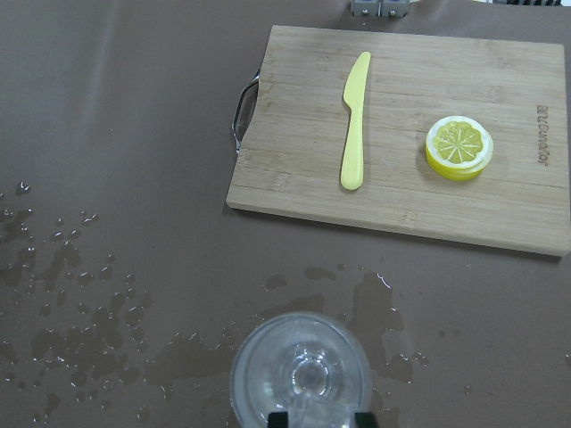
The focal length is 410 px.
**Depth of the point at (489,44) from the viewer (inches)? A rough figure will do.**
18 inches

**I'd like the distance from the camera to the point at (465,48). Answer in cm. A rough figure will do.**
46 centimetres

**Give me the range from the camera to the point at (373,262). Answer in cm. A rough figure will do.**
40 centimetres

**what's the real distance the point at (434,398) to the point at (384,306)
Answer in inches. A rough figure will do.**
3 inches

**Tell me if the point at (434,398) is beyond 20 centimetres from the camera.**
yep

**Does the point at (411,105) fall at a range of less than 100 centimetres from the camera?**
yep

